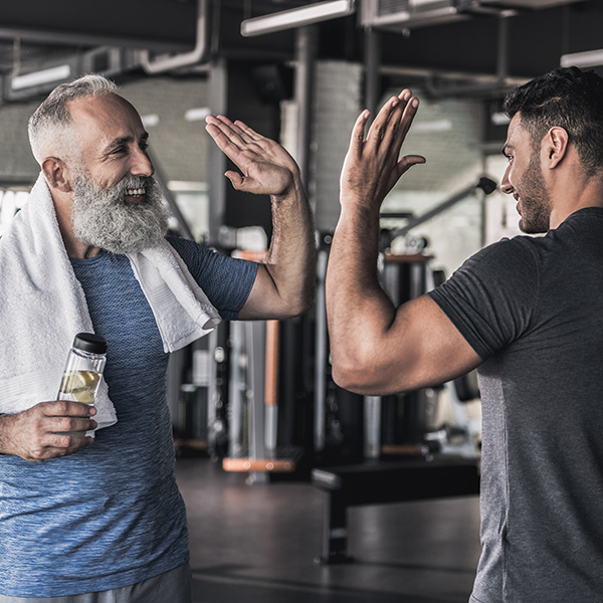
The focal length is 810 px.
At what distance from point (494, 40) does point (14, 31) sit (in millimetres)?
4152

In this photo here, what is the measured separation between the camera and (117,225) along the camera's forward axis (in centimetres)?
164

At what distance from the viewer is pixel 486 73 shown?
739cm

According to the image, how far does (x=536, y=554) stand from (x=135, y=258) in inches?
37.9

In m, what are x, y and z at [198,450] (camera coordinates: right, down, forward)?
(-0.87, 1.26, 6.82)

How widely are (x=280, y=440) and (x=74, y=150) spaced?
15.1 feet

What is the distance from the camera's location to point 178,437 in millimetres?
6848

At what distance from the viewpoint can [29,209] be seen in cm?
165

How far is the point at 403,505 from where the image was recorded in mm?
5367

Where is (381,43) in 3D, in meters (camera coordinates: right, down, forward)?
(0.68, -2.18, 6.81)

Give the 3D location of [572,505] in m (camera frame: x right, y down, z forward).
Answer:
(0.42, 0.32, 1.25)

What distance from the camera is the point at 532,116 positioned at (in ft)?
4.53

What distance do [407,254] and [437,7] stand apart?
7.28 feet

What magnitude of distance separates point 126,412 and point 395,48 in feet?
19.9

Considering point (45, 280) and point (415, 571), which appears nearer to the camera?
point (45, 280)

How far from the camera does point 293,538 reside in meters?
4.56

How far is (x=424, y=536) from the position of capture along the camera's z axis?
15.3ft

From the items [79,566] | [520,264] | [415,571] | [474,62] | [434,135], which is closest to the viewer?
[520,264]

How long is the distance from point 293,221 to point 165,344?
1.41 feet

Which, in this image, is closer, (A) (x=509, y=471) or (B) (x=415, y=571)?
(A) (x=509, y=471)

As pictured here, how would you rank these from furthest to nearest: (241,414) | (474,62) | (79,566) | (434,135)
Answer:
(434,135) > (474,62) > (241,414) > (79,566)

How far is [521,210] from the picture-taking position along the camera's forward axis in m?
1.42

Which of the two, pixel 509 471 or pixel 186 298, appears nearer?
pixel 509 471
